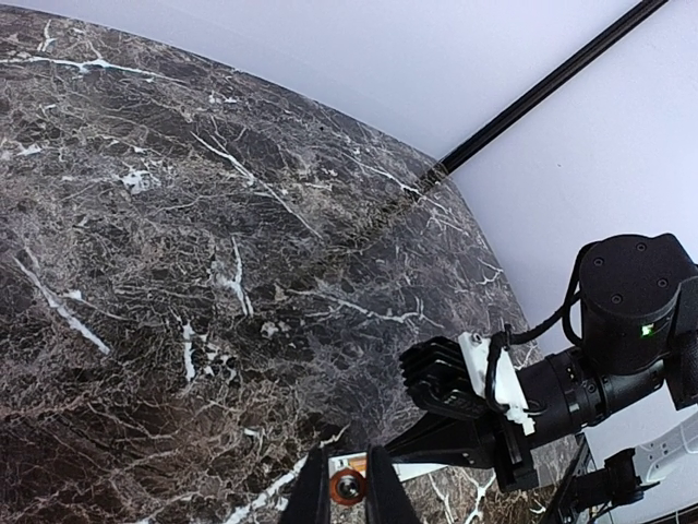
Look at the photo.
1. How far is pixel (143,248) from pixel (132,165)?
Options: 7.9 centimeters | 5.2 centimeters
7.9 centimeters
2. is pixel (167,98) more distant from the lens than pixel (67,380)
Options: No | Yes
Yes
3. Pixel (371,119) or pixel (16,261): which one is farther away from the camera?
Options: pixel (371,119) | pixel (16,261)
pixel (371,119)
4. Say whether pixel (74,44) is located less than 60 centimeters from the camera that shot this.
Options: No | Yes
Yes
5. Is the camera more than 20 centimeters away from pixel (132,165)?
Options: Yes | No
Yes
6. What distance is there between pixel (74,44) and pixel (371,119)?
Options: 54.7 centimeters | 38.9 centimeters
54.7 centimeters
7. Along the viewing direction, how far away is pixel (143,248)?
Options: 45.6 centimeters | 86.6 centimeters | 24.0 centimeters
24.0 centimeters
